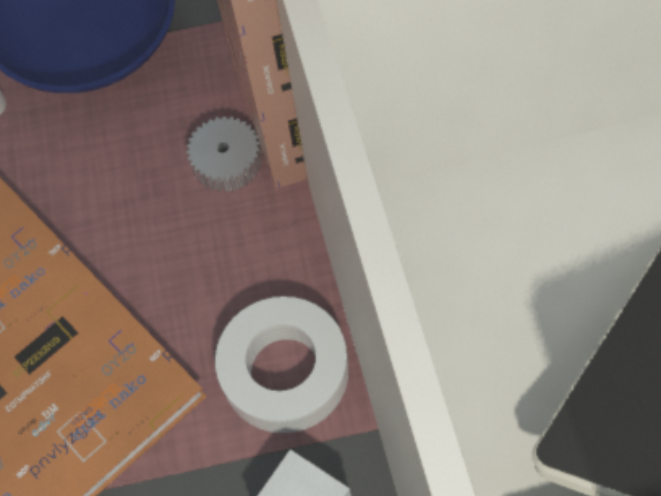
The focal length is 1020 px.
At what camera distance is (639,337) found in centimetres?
43.5

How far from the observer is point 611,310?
47.2cm

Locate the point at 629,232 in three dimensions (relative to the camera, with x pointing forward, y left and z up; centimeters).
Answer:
(48.9, -14.3, 0.7)

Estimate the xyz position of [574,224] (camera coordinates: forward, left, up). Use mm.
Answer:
(493, -118, 11)

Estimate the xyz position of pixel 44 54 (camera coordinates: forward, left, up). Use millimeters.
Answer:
(559, 154, 104)

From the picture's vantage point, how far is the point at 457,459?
0.914ft

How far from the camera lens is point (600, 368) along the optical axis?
42.8cm

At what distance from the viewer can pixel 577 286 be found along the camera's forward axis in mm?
479

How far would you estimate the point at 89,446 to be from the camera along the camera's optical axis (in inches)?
17.76

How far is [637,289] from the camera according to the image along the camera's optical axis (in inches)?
18.01

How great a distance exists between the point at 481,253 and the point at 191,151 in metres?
0.15

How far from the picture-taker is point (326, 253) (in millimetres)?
499

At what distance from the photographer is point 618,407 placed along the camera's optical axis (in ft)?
1.35
